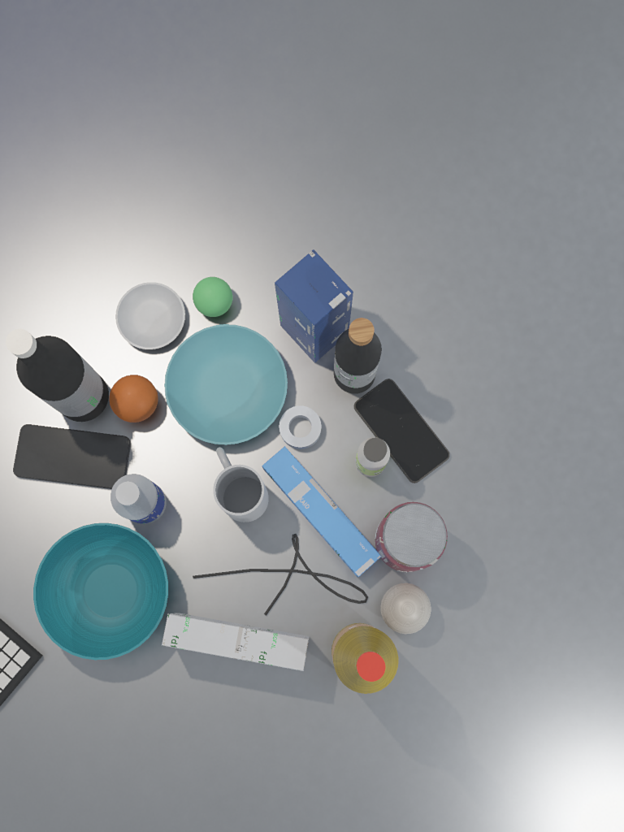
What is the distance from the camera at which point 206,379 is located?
140.1 centimetres

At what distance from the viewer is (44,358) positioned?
1157 mm

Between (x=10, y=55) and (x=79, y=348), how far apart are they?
0.474m

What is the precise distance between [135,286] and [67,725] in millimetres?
610

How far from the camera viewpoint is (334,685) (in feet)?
4.357

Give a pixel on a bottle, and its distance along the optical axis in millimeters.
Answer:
(138, 499), 1252 millimeters

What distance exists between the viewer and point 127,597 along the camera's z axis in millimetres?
1347

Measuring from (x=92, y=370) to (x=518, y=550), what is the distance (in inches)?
24.76

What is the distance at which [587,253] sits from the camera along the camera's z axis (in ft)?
4.710

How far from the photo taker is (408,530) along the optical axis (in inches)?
48.80

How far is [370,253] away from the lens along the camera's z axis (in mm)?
1438

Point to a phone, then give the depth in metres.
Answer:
(401, 431), 1.382 metres

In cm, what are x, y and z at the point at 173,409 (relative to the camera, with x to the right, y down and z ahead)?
(-19.2, -1.0, 136.8)

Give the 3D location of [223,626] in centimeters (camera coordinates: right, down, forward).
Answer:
(-11.3, 26.7, 124.9)

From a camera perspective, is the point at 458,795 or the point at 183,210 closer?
the point at 458,795

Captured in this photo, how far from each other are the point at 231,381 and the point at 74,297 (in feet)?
0.857

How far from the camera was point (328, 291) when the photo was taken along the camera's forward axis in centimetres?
122.0

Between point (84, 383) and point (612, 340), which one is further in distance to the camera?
point (612, 340)

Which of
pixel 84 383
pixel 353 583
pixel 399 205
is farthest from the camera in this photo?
pixel 399 205
